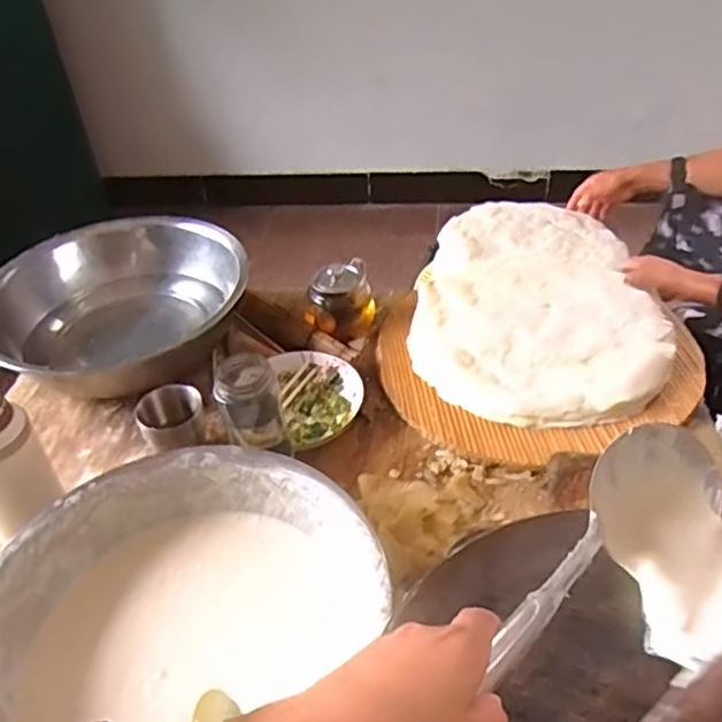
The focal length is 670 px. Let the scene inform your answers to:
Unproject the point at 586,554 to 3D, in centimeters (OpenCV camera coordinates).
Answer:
(14.6, 12.5, 43.5)

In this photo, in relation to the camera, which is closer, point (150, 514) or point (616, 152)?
point (150, 514)

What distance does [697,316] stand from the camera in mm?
992

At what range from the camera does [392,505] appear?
0.73m

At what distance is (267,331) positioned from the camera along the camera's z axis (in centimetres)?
103.4

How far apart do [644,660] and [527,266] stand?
2.229 feet

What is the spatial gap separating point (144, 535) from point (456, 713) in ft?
1.66

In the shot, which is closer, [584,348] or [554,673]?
[554,673]

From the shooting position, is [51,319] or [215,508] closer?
[215,508]

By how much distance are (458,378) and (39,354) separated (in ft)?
2.16

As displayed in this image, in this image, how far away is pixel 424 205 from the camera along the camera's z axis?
229.3 cm

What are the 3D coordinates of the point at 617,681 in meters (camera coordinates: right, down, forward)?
(0.169, 0.210, 0.441)

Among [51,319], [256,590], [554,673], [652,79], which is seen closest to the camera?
[554,673]

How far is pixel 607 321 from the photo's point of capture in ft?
3.01

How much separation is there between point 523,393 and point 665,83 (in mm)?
1735

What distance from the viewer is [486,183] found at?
2269 millimetres

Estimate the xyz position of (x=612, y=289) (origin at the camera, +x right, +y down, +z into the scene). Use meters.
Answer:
(0.366, -0.105, 0.979)

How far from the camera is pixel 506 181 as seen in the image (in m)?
2.27

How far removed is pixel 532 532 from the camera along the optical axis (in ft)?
1.84

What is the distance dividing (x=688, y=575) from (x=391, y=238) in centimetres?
191.4

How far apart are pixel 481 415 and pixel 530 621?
1.605 feet

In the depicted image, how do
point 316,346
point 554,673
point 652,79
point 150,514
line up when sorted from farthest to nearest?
point 652,79 > point 316,346 > point 150,514 > point 554,673

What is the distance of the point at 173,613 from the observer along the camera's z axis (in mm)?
640
